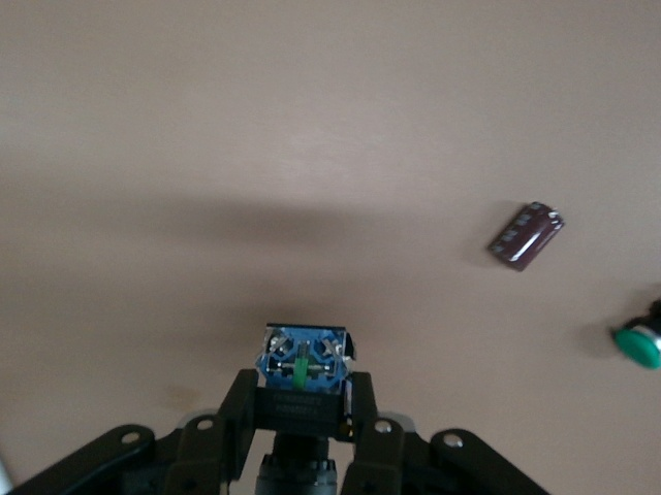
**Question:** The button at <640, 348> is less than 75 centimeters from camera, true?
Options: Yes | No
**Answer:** Yes

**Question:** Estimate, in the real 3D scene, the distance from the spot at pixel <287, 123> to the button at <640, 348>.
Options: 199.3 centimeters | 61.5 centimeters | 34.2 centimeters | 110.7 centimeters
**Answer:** 34.2 centimeters

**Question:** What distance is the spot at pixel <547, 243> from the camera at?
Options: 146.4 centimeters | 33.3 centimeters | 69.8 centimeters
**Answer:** 33.3 centimeters

